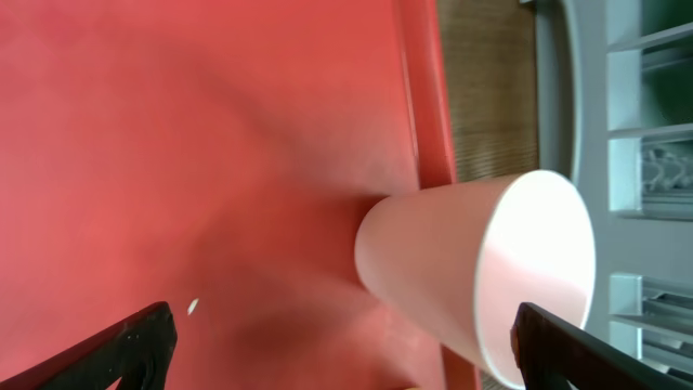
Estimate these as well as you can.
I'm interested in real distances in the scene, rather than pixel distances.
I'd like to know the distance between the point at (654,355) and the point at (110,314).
281 millimetres
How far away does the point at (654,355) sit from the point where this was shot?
203 millimetres
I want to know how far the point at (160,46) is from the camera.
136 millimetres
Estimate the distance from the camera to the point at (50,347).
121 millimetres
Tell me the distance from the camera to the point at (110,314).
130 millimetres
